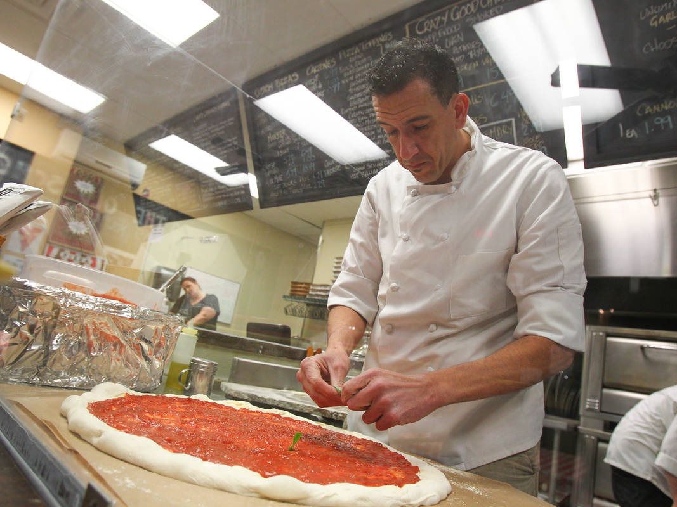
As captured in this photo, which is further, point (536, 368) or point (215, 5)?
point (215, 5)

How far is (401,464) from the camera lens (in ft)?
3.31

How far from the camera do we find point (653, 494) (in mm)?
1000

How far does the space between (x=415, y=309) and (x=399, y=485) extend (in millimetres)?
504

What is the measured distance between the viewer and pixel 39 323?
3.70 feet

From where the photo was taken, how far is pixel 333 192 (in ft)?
6.01

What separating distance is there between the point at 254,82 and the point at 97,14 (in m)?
0.65

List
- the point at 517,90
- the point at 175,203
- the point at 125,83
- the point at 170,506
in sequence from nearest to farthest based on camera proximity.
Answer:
the point at 170,506 → the point at 517,90 → the point at 125,83 → the point at 175,203

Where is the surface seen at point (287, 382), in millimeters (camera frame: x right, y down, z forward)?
(-213, 533, 1826)

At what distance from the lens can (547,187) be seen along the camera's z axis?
3.89 ft

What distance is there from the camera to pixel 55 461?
517 millimetres

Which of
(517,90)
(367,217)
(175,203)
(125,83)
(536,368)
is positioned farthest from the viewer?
(175,203)

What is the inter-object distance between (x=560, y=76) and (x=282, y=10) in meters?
0.97

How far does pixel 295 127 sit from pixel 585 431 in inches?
60.0

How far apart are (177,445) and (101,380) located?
0.62 m

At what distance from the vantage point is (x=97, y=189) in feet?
7.49

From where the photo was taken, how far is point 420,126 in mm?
1228

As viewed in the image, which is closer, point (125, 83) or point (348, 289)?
point (348, 289)

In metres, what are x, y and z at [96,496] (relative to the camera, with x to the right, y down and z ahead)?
(-0.23, 0.23, 0.42)

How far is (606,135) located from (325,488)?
1106 mm

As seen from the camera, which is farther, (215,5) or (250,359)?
(250,359)

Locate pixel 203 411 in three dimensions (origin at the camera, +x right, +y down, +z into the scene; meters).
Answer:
(-0.35, 0.41, 1.15)

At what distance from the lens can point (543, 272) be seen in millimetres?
1111
